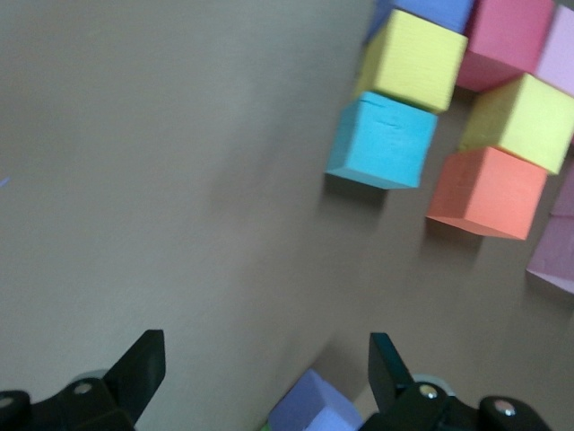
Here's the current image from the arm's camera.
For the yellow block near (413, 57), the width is 0.078 metres.
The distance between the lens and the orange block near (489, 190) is 0.281 metres.
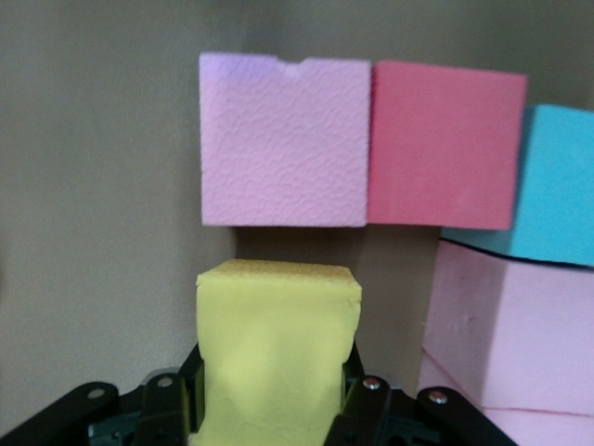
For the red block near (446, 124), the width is 0.059 metres.
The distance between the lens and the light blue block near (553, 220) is 0.147 metres.
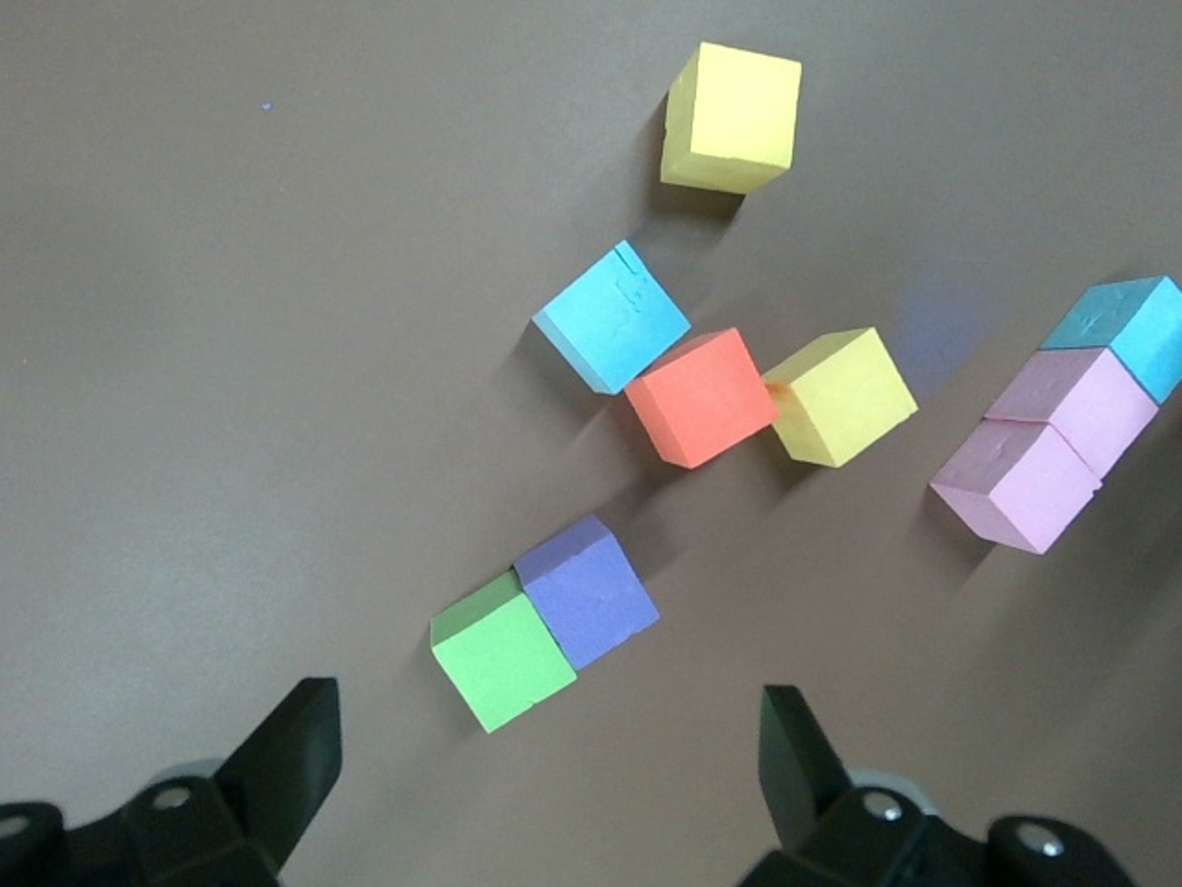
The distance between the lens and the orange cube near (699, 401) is 0.406 metres.
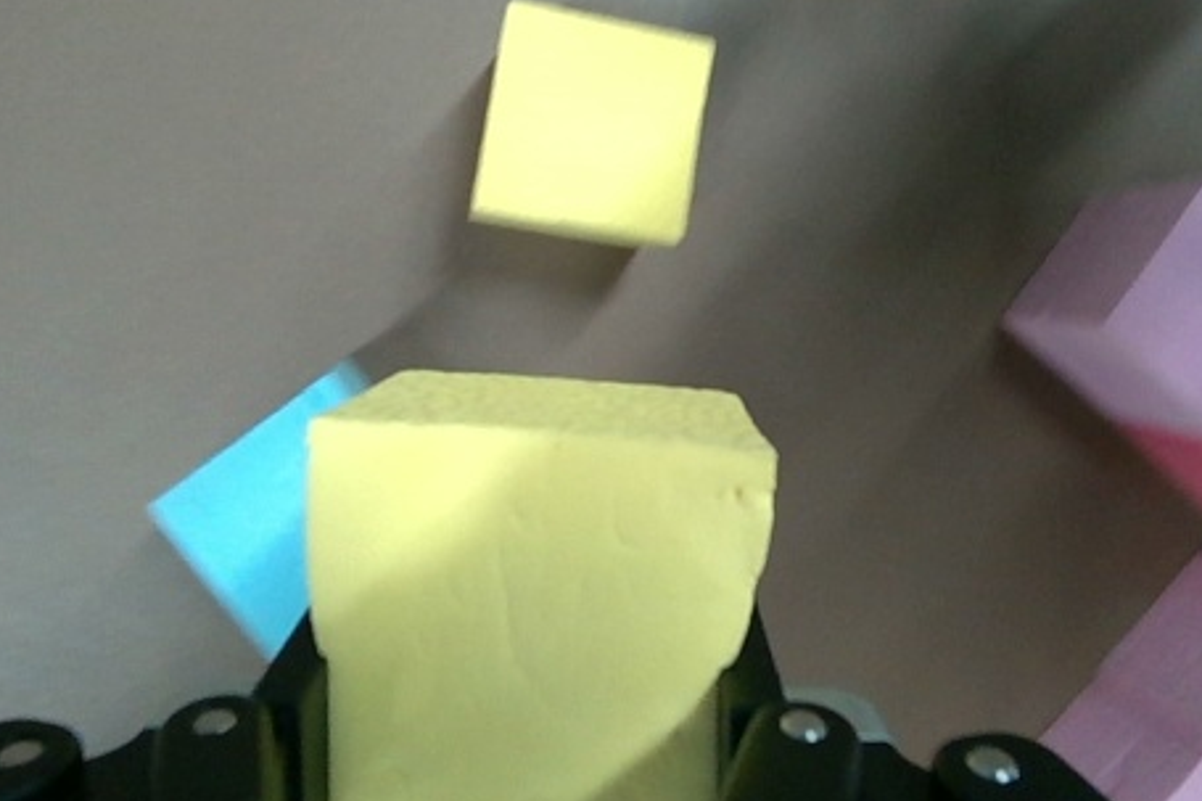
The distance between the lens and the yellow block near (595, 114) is 0.288 metres.
